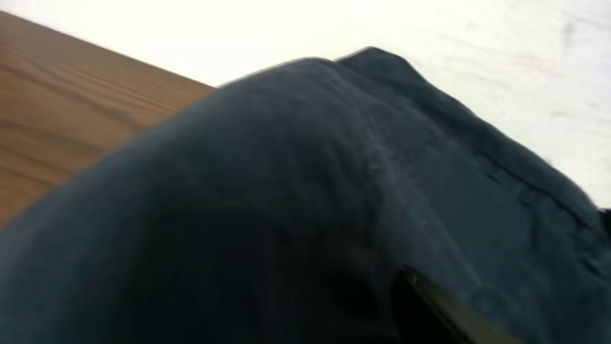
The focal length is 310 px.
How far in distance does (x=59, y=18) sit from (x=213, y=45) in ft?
0.552

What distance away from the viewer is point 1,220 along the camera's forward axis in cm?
18.2

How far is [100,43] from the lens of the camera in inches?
12.45

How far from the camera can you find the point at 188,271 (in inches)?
7.40

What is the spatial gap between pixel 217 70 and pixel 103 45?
0.418ft

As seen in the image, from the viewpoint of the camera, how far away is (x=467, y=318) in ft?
0.203

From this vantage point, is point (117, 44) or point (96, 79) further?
point (117, 44)

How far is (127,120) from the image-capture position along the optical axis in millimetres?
255

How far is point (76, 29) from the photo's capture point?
315 mm

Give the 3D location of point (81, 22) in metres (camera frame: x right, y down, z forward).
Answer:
(-0.228, -0.151, 0.308)

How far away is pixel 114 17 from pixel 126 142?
0.145 m

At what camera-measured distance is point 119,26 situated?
0.301m

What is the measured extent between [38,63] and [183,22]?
0.448ft

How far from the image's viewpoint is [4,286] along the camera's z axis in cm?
16.5

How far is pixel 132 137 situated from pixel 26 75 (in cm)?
12.2

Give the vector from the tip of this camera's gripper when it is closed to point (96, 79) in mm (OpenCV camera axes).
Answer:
(-193, -119, 187)

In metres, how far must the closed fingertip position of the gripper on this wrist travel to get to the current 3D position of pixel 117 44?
0.332

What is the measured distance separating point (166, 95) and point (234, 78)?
0.211ft

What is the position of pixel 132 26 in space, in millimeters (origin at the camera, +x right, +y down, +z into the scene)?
(-171, -142, 298)

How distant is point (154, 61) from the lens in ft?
1.016

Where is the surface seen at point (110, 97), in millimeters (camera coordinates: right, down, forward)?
(-174, -66, 270)
